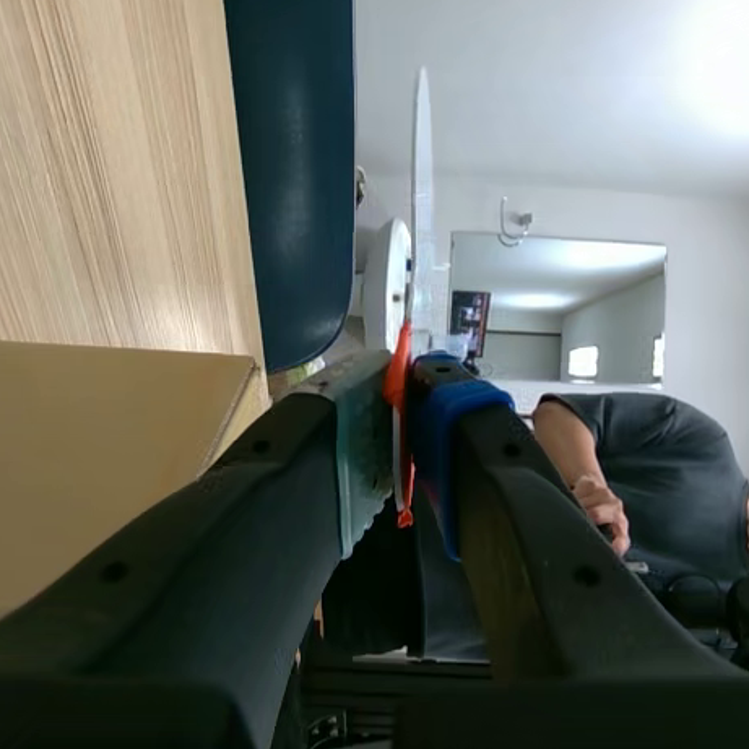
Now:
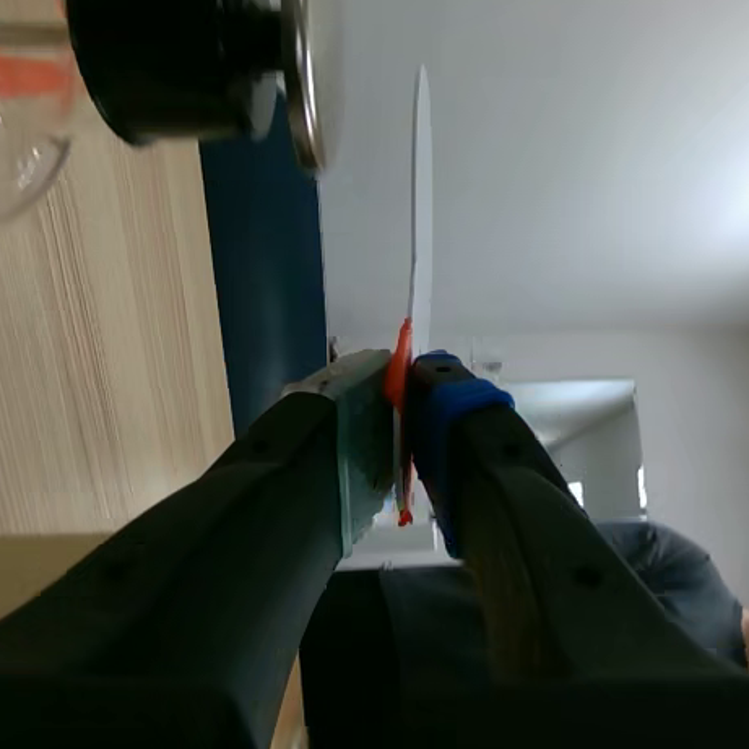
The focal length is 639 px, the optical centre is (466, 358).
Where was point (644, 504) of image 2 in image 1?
[659, 373]
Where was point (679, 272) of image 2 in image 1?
[733, 133]
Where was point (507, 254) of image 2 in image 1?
[550, 98]
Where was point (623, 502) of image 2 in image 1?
[637, 369]
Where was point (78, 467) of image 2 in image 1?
[77, 277]
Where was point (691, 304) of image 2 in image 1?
[739, 171]
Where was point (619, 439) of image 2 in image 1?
[643, 304]
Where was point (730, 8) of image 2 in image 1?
out of view
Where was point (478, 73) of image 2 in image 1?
out of view
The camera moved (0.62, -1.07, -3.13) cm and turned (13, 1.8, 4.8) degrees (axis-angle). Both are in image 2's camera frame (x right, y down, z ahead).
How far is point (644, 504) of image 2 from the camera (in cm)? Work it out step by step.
Same point in image 1: (659, 373)
Lens distortion: small
Without the rotation = (659, 373) rotated by (-13, -1.8, -4.8) degrees = (649, 504)
Shift in x = 649 − 644 = 5 px, too small to triangulate
Depth by eye ≈ 251.1 cm
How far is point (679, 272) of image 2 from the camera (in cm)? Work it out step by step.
Same point in image 1: (733, 133)
Lens distortion: small
Without the rotation = (733, 133) rotated by (-13, -1.8, -4.8) degrees = (684, 269)
Shift in x = 684 − 679 = 5 px, too small to triangulate
Depth by eye ≈ 218.8 cm
